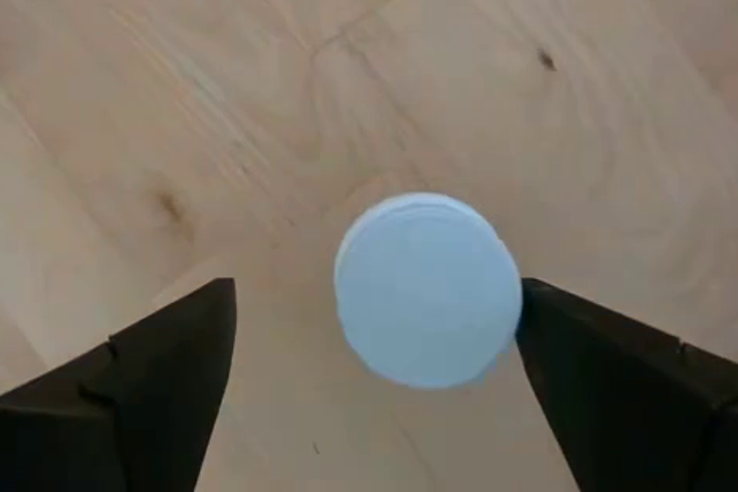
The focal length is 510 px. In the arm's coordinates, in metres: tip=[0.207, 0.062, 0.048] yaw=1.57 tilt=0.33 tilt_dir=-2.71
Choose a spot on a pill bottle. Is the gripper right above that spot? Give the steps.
Pill bottle: at (428, 290)
Going straight down, the gripper lands at: (370, 297)
Gap right in the image ≈ 0.011 m
Gap up in the image ≈ 0.004 m
Image right, in the arm's axes = (cos(yaw), sin(yaw)) = (cos(1.57), sin(1.57)) = (0.001, 1.000)
Image up, in the arm's axes = (-sin(yaw), cos(yaw)) = (-1.000, 0.001)
Move = gap right × image right + gap up × image up = 0.011 × (0.001, 1.000) + 0.004 × (-1.000, 0.001) = (-0.004, 0.011) m
Goal = tip + move = (0.207, 0.062) + (-0.004, 0.011) = (0.203, 0.073) m
Length of the move = √((-0.004)² + 0.011²) = 0.012 m
Lined up (within 0.02 m)? 0.012 < 0.02, so yes
